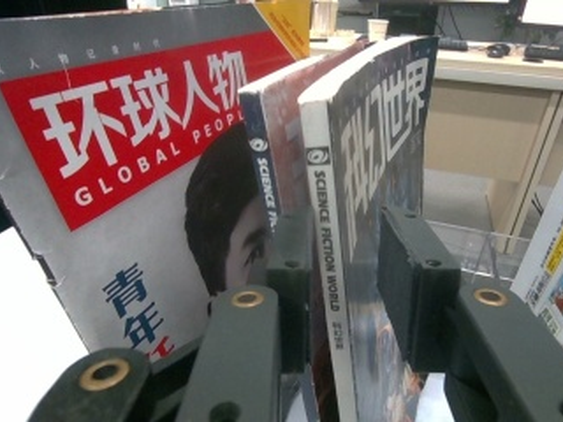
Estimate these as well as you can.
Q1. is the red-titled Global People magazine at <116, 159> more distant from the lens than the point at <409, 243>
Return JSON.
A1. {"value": true}

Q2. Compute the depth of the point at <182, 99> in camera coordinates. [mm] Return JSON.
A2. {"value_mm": 174}

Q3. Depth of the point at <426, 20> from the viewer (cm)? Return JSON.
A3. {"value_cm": 160}

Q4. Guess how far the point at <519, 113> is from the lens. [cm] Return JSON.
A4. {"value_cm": 123}

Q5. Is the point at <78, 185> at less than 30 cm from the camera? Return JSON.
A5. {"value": true}

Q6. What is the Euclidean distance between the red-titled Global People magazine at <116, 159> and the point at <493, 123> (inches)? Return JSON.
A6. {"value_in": 56}

